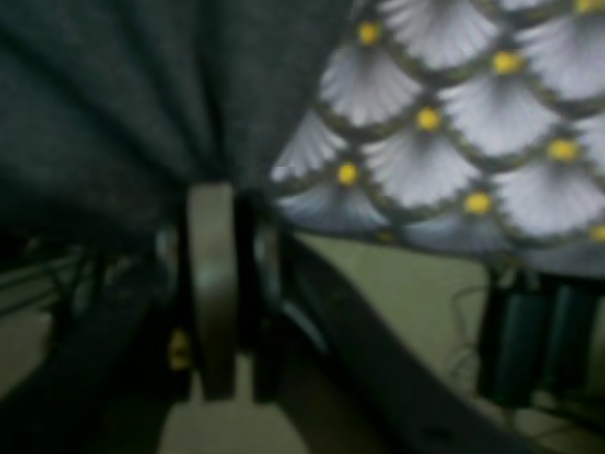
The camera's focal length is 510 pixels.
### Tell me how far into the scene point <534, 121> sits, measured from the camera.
15.8 centimeters from the camera.

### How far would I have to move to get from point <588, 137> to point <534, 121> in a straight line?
1.6 centimeters

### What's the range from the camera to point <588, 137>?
About 15.9 centimeters.

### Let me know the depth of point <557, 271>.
Estimated at 17.5 centimeters.

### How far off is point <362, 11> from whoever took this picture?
The camera is 15.3 centimeters from point <362, 11>.

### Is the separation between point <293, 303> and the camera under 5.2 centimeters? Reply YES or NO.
NO.

